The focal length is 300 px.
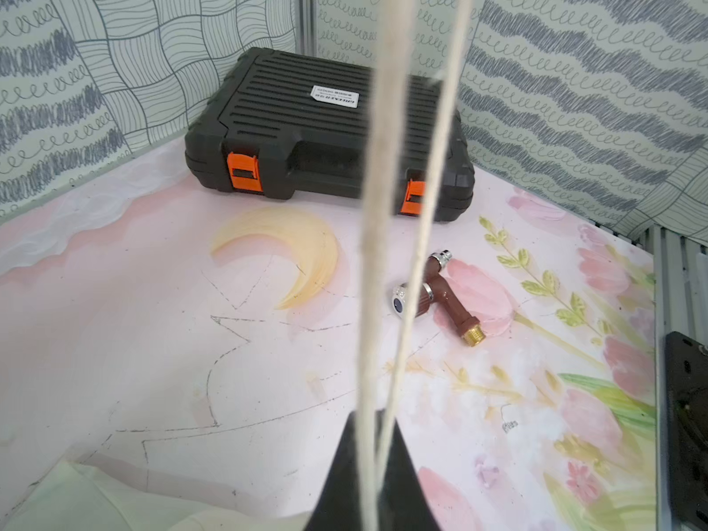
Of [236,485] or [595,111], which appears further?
[595,111]

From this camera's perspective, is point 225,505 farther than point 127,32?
No

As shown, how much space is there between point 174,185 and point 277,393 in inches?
12.15

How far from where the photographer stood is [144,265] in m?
0.351

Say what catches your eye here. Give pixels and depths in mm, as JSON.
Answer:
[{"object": "black case", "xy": [301, 105], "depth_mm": 424}, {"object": "soil bag", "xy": [90, 501], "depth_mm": 238}]

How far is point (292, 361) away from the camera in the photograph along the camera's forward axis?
0.304 m

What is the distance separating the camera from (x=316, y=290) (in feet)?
1.153

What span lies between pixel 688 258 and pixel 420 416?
1.665 ft

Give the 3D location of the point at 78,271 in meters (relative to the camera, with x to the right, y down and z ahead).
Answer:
(-0.296, 0.005, 0.341)

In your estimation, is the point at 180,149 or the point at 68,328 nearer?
the point at 68,328

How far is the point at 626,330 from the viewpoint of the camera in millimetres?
356

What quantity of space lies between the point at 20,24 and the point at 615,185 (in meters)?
0.808

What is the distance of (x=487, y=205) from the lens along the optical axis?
462mm

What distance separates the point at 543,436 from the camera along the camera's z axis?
0.283 metres

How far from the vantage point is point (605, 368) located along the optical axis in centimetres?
32.6

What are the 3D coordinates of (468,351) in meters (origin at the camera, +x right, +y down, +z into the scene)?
(0.128, 0.088, 0.325)

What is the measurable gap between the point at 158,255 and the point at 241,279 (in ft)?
0.335

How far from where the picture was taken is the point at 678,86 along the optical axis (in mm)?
366
